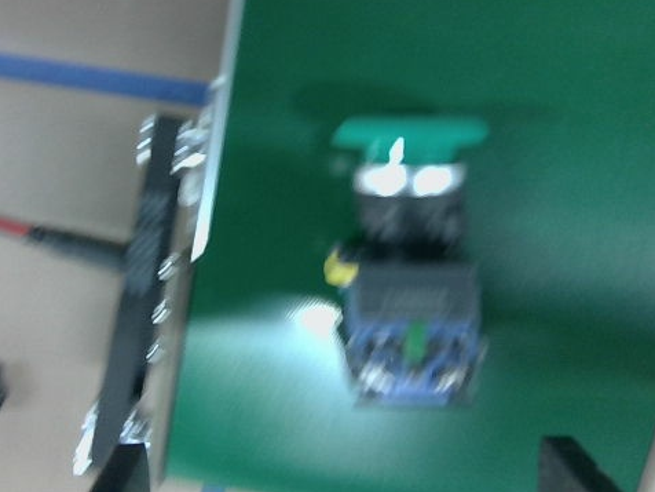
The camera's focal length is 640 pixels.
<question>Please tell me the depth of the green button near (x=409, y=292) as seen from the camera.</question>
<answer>Roughly 17.9 centimetres.</answer>
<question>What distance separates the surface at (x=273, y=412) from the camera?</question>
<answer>Somewhere near 19.3 centimetres.</answer>
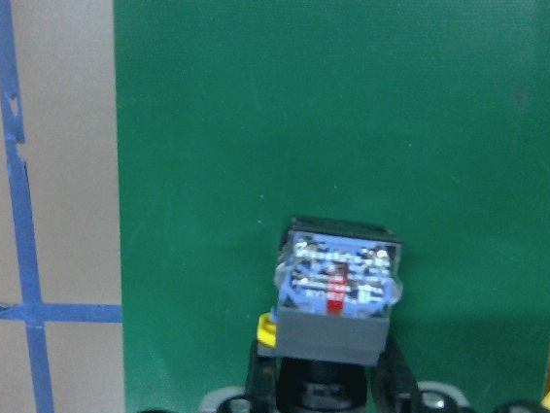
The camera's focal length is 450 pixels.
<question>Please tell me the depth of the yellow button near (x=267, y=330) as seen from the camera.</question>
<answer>Roughly 13.9 centimetres.</answer>
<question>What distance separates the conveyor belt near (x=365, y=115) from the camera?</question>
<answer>Somewhere near 14.4 centimetres.</answer>
